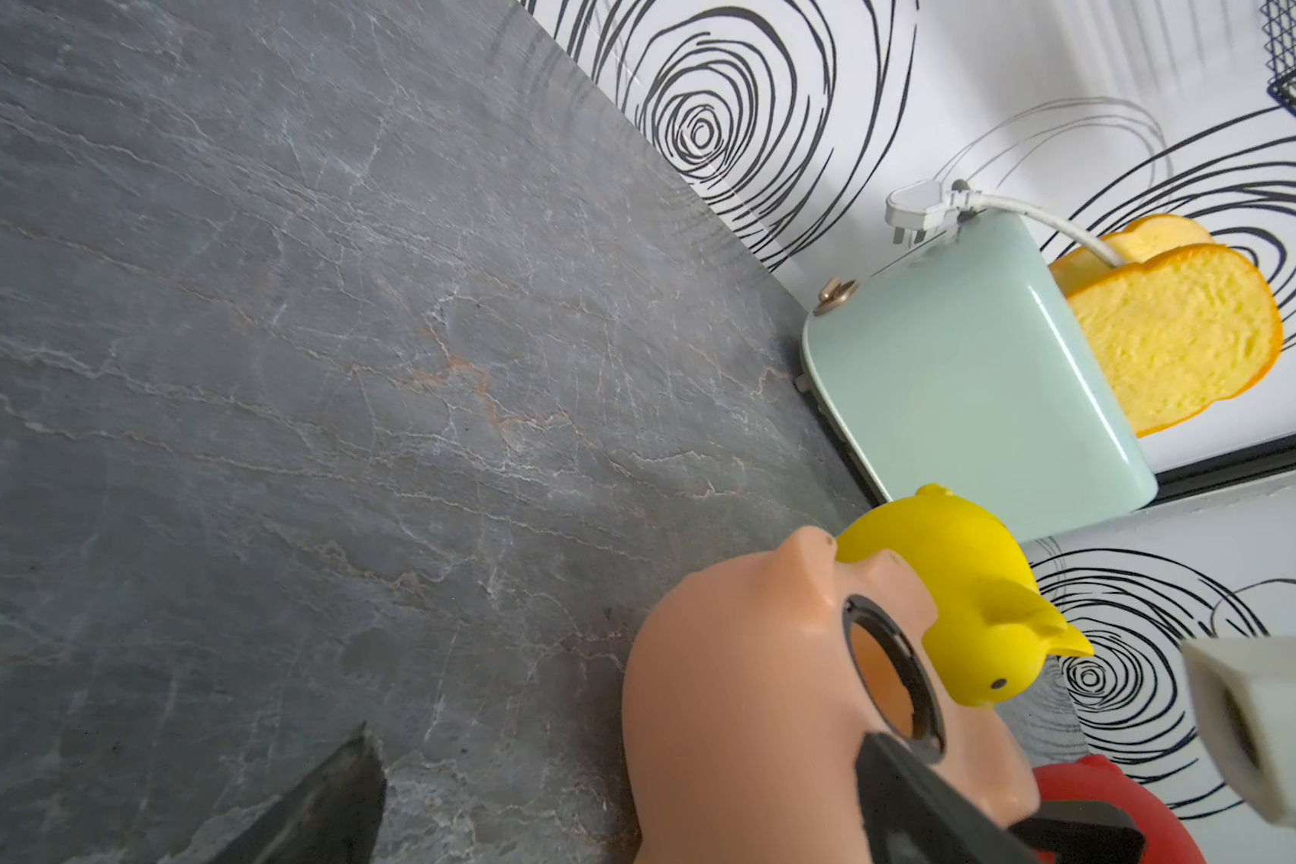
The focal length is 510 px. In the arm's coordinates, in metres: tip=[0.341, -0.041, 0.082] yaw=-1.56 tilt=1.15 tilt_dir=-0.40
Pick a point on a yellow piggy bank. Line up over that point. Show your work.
Yellow piggy bank: at (951, 577)
Going straight down, the gripper lands at: (432, 761)
Error right in the picture ≈ 0.231 m
Error up in the picture ≈ 0.080 m
Picture right, in the arm's axes = (cos(yaw), sin(yaw)) = (cos(-1.56), sin(-1.56)) = (0.011, -1.000)
Picture up, in the arm's axes = (-sin(yaw), cos(yaw)) = (1.000, 0.011)
Move = error right × picture right + error up × picture up = 0.231 × (0.011, -1.000) + 0.080 × (1.000, 0.011) = (0.083, -0.230) m
Target = tip + move = (0.341, -0.041) + (0.083, -0.230) = (0.424, -0.271) m
Length of the move = √(0.083² + (-0.230)²) = 0.245 m
Already lined up (within 0.02 m)? 0.245 ≥ 0.02, so no
